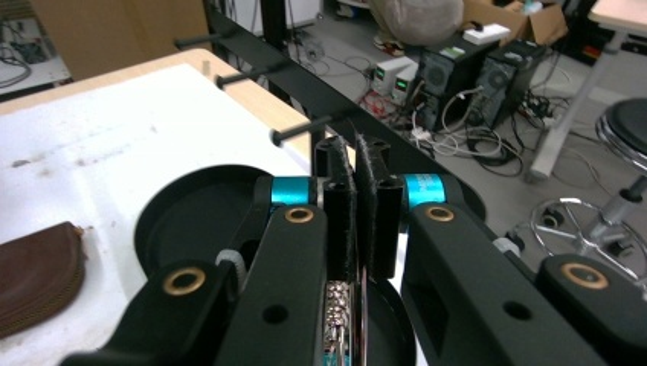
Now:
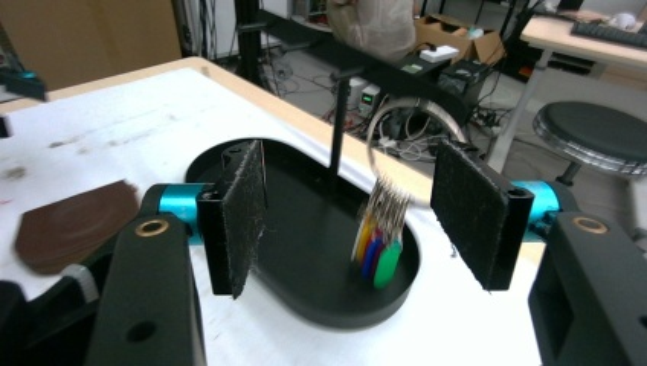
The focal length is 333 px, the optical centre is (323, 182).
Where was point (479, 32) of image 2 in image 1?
[537, 6]
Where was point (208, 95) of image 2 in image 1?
[199, 99]
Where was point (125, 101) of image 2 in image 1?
[108, 107]
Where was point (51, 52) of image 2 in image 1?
[81, 36]
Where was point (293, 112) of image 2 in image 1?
[295, 120]
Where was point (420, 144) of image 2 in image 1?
[458, 136]
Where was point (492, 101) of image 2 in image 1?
[546, 87]
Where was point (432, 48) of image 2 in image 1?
[478, 27]
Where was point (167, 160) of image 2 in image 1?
[133, 187]
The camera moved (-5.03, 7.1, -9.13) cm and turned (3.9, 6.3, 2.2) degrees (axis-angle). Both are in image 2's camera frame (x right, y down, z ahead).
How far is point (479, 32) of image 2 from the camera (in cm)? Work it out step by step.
In image 1: (537, 6)
Lens distortion: small
Corrected for the turn = (537, 6) rotated by (-3.9, -6.3, -2.2) degrees = (477, 37)
Shift in y = 37 − 32 = 5 px, too small to triangulate
Estimated depth ≈ 232.0 cm
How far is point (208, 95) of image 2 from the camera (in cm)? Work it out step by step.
In image 1: (199, 99)
Lens distortion: small
Corrected for the turn = (199, 99) rotated by (-3.9, -6.3, -2.2) degrees = (155, 125)
Shift in x = 155 − 208 = -53 px
Pixels from centre = 155 − 323 = -168 px
Depth = (focal length × move right − pixels from centre × move ahead) ÷ shift = (333 × (-5.03) − (-168) × (-9.13)) ÷ (-53) = (-1674.99 − 1533.84) ÷ (-53) = -3208.83 ÷ (-53) = 60.5 cm
